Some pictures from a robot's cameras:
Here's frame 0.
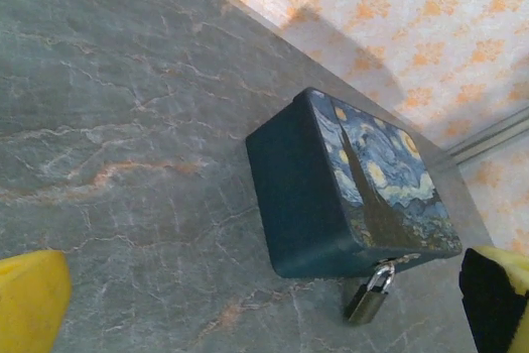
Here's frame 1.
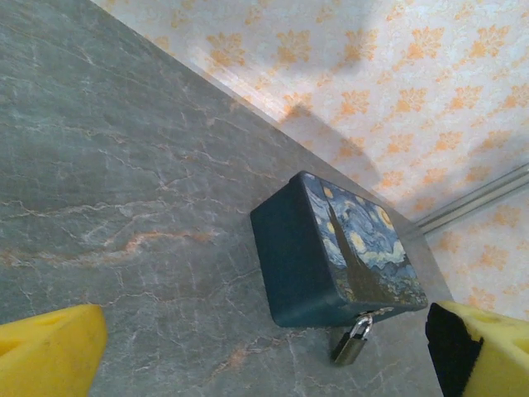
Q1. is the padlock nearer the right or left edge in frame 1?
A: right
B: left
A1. A

